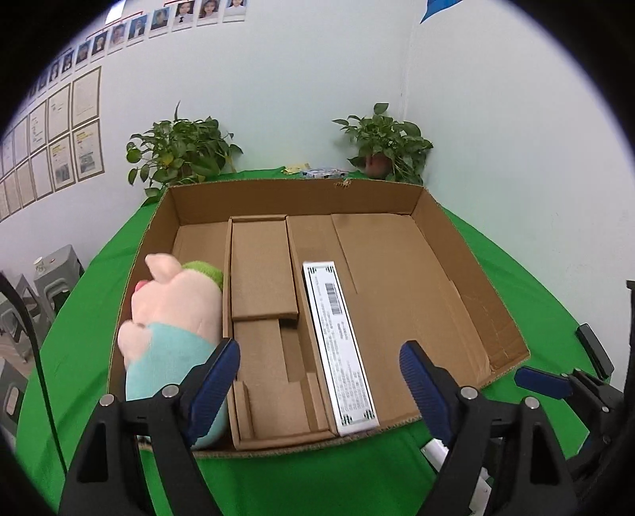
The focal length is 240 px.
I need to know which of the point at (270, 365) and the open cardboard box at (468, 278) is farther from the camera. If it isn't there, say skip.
The open cardboard box at (468, 278)
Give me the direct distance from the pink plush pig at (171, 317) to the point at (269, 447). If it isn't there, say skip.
0.130 metres
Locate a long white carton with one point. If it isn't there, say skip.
(337, 341)
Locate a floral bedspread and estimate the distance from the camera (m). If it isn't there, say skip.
skip
